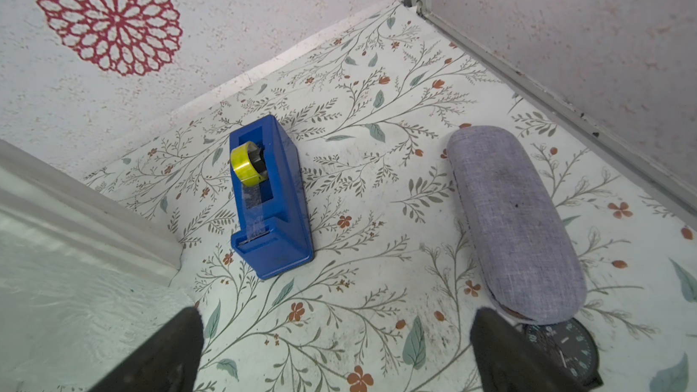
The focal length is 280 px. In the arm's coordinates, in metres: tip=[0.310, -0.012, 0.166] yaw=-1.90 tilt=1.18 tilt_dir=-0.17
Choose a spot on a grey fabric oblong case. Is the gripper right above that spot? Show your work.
Grey fabric oblong case: pixel (511, 218)
Going straight down, the gripper lands at: (414, 375)
Error right in the image ≈ 0.088 m
Error up in the image ≈ 0.081 m
Image right, in the arm's axes = (cos(yaw), sin(yaw)) = (cos(-1.90), sin(-1.90)) = (-0.323, -0.946)
Image up, in the arm's axes = (-sin(yaw), cos(yaw)) = (0.946, -0.323)
Move = error right × image right + error up × image up = 0.088 × (-0.323, -0.946) + 0.081 × (0.946, -0.323) = (0.048, -0.109) m
Goal = tip + move = (0.310, -0.012) + (0.048, -0.109) = (0.358, -0.121) m
Distance to move = √(0.048² + (-0.109)²) = 0.119 m
Lined up (within 0.02 m)? 0.119 ≥ 0.02, so no
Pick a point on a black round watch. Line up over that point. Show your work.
Black round watch: pixel (565, 349)
Going straight down, the gripper lands at: (414, 375)
Error right in the image ≈ 0.098 m
Error up in the image ≈ 0.010 m
Image right, in the arm's axes = (cos(yaw), sin(yaw)) = (cos(-1.90), sin(-1.90)) = (-0.323, -0.946)
Image up, in the arm's axes = (-sin(yaw), cos(yaw)) = (0.946, -0.323)
Move = error right × image right + error up × image up = 0.098 × (-0.323, -0.946) + 0.010 × (0.946, -0.323) = (-0.022, -0.096) m
Goal = tip + move = (0.310, -0.012) + (-0.022, -0.096) = (0.288, -0.108) m
Distance to move = √((-0.022)² + (-0.096)²) = 0.098 m
Lined up to begin with (within 0.02 m)? 0.098 ≥ 0.02, so no
